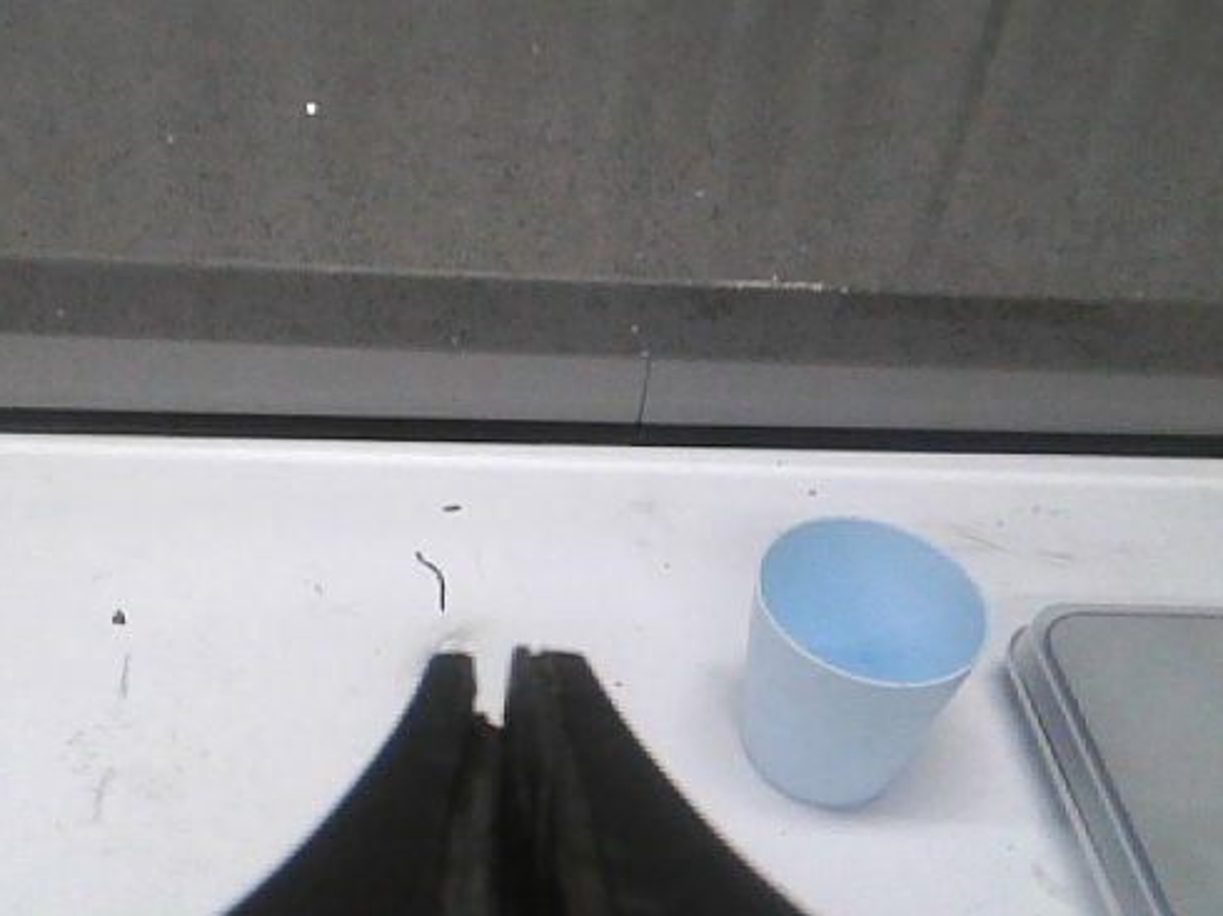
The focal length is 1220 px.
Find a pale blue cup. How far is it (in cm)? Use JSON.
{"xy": [869, 625], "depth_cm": 45.3}
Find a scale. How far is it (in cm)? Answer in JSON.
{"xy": [1169, 717], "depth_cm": 42.8}
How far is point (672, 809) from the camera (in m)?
0.089
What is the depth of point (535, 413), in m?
0.580
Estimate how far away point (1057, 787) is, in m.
0.430
